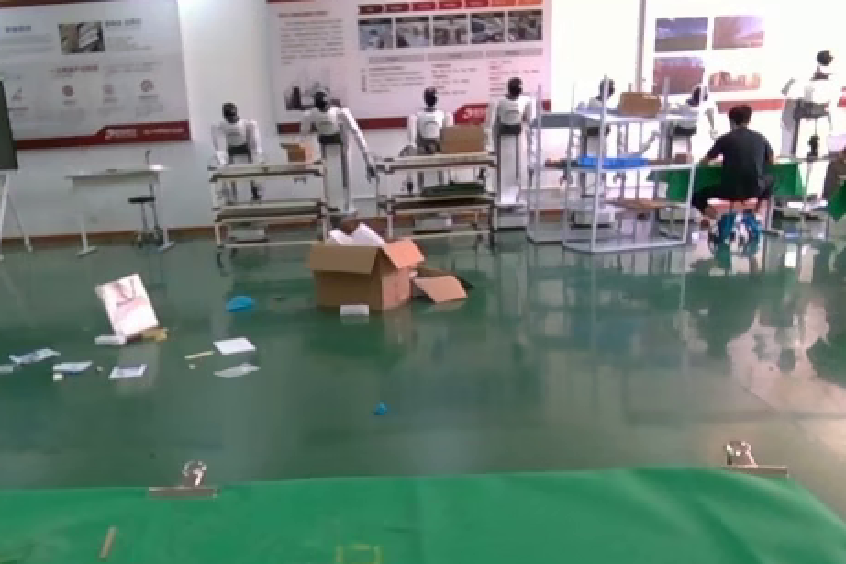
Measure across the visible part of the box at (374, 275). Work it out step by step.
True size ≈ 58.4 cm
Endpoints: (315, 278), (410, 274)
Size in pixels = √((410 − 315)² + (278 − 274)²) = 95 px
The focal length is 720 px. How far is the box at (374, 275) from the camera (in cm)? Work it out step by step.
Depth = focal length × true size / size in pixels = 720 × 58.4 / 95 = 442.6 cm
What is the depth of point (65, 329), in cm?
437.1
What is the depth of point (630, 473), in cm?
75.4
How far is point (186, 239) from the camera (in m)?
6.845
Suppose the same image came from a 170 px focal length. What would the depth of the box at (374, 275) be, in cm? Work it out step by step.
Depth = focal length × true size / size in pixels = 170 × 58.4 / 95 = 104.5 cm
